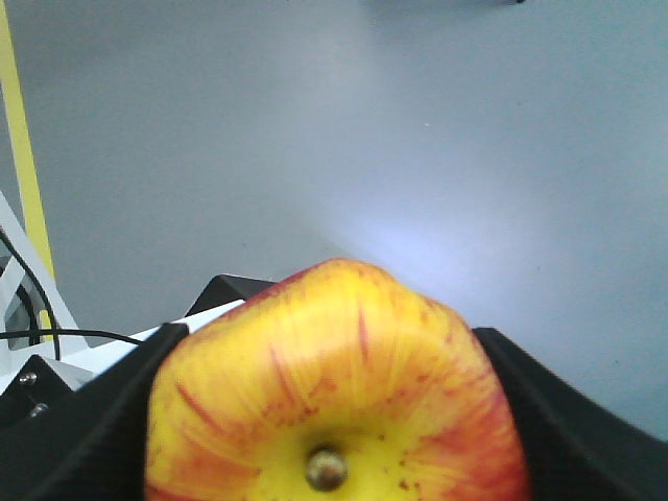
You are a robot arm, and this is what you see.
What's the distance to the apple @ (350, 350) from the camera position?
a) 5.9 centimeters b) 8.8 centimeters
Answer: b)
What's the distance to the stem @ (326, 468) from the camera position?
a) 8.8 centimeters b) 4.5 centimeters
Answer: a)
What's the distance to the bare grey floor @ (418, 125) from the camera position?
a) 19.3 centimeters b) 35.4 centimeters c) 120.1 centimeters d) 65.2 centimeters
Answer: c)
